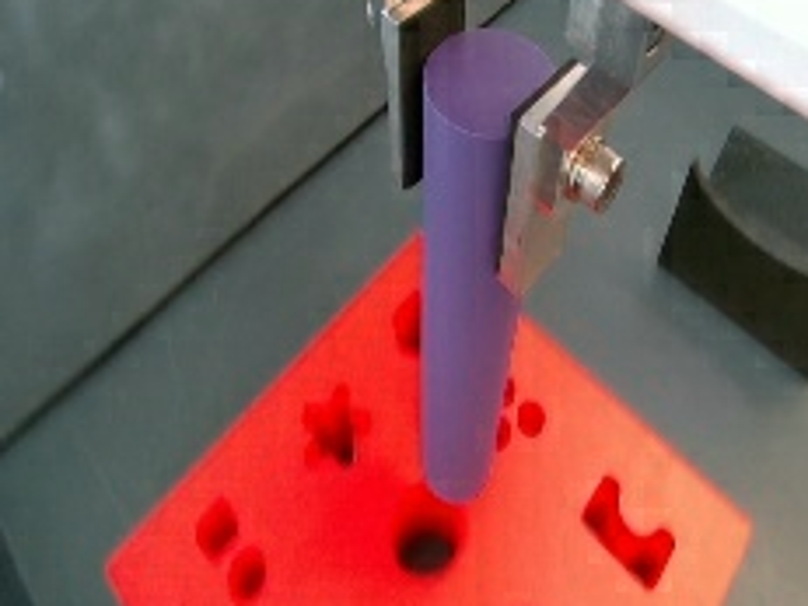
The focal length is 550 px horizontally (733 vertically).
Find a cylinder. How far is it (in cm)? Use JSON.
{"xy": [473, 85], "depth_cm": 13.2}
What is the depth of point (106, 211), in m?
0.378
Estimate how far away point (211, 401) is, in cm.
36.5
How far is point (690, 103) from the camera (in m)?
0.499
